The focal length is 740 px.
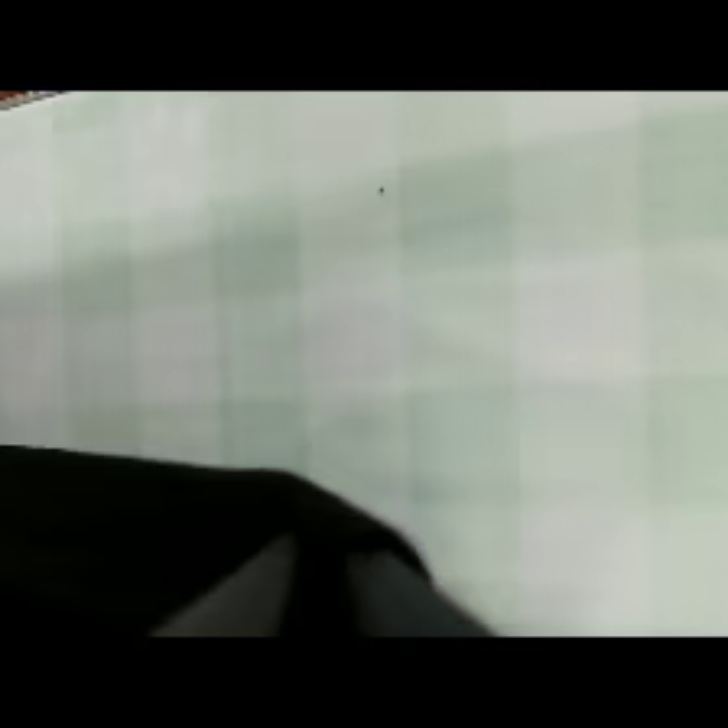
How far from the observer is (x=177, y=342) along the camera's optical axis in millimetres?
314

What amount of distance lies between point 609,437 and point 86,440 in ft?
0.723

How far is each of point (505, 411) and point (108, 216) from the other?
0.618 ft

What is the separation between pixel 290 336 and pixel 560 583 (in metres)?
0.133

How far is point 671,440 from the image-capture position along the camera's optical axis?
0.776ft

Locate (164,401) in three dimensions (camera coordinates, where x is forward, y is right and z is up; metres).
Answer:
(0.318, -0.065, 0.001)

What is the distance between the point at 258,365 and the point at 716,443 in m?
0.164

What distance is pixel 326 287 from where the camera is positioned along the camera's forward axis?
284mm

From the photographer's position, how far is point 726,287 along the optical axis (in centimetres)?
22.8

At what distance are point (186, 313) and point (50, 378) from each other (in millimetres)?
80

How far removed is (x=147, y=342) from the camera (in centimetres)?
32.0

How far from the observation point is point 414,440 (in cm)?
27.2

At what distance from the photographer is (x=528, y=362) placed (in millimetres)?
254

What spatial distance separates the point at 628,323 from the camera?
0.788 feet

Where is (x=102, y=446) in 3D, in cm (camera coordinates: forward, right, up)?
(33.3, -9.6, -1.9)

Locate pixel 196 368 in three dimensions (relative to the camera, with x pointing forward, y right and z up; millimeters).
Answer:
(310, -50, 15)

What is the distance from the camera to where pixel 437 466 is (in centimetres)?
26.8

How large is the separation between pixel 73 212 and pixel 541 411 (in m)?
0.218
